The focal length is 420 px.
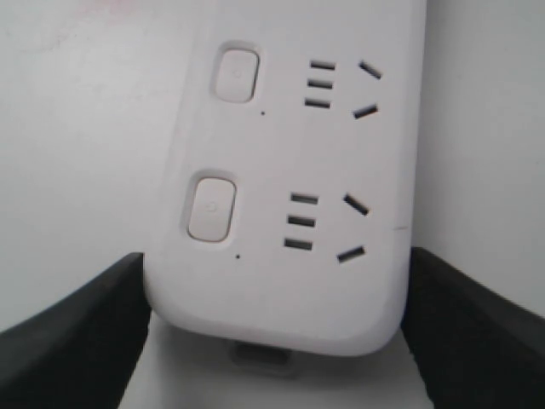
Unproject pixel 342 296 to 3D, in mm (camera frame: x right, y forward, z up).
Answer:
(18, 107, -28)

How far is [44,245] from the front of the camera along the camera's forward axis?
5.57 inches

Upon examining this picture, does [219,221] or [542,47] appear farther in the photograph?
[542,47]

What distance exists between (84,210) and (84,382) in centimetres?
7.3

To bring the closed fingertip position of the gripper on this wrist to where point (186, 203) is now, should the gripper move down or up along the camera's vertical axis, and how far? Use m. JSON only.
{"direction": "up", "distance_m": 0.027}

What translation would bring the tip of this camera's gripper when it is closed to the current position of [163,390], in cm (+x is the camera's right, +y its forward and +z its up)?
(-3.5, 1.0, -3.1)

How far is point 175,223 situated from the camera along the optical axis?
11.2cm

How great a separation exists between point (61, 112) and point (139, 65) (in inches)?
1.30

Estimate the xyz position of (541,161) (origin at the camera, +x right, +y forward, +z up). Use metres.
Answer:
(0.095, 0.149, 0.008)

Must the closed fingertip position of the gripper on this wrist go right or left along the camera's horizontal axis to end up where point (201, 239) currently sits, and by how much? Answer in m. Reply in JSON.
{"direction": "left", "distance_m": 0.020}

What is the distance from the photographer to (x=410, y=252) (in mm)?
114

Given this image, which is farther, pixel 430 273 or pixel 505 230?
pixel 505 230

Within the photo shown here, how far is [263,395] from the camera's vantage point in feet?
0.423

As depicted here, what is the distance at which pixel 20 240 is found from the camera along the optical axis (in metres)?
0.142

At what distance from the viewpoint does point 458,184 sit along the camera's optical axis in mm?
147

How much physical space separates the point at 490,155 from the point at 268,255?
0.305ft

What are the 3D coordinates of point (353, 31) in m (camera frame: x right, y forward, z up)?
(0.026, 0.130, 0.047)

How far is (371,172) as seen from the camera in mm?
117

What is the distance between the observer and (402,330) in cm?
12.5

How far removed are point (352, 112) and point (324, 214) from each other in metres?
0.032

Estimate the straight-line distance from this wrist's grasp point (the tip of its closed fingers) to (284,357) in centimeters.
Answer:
2.2

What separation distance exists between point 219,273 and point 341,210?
0.036 meters

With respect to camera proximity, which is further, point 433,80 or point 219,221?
point 433,80

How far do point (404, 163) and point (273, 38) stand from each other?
5.5 centimetres

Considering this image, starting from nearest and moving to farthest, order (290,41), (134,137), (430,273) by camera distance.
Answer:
1. (430,273)
2. (290,41)
3. (134,137)

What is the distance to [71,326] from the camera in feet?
0.263

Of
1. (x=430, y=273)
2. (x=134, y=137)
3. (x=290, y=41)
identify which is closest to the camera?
(x=430, y=273)
